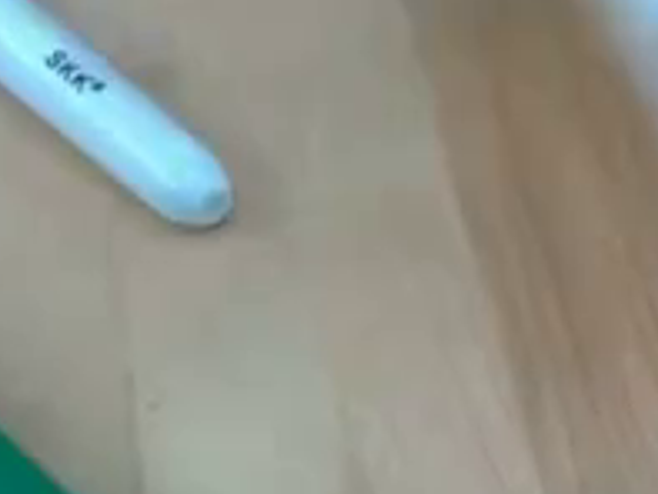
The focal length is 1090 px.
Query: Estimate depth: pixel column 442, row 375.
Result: 12.5 cm
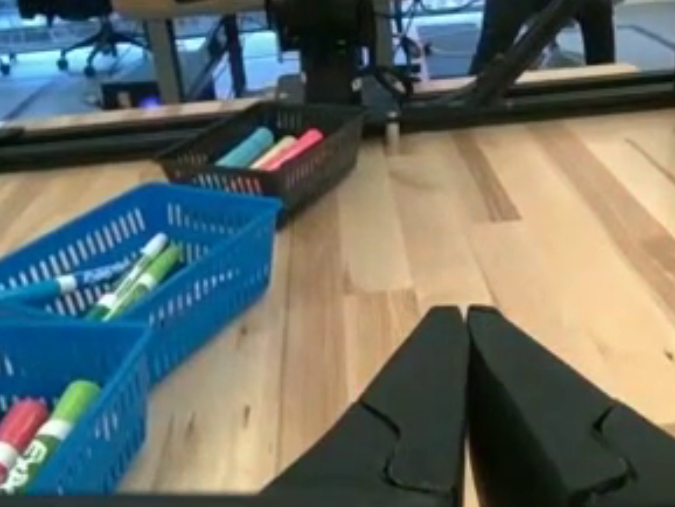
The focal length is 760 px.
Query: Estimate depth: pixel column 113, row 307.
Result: 44.0 cm
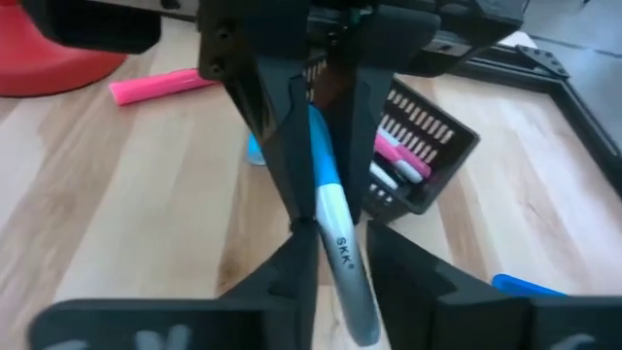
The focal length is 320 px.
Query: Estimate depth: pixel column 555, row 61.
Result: 45.5 cm
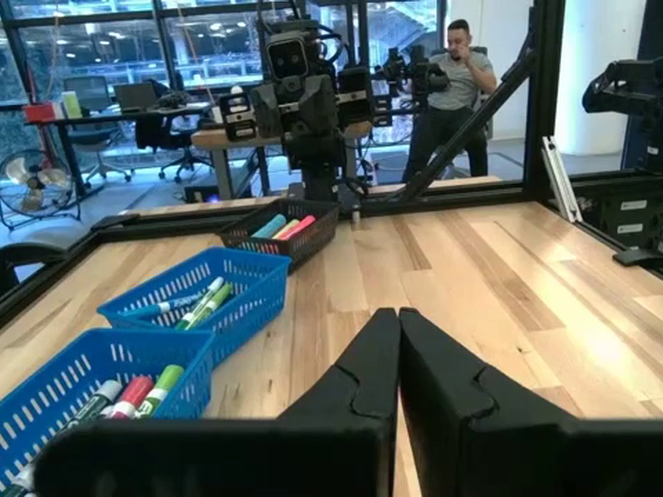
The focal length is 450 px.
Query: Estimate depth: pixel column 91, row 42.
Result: 412.2 cm
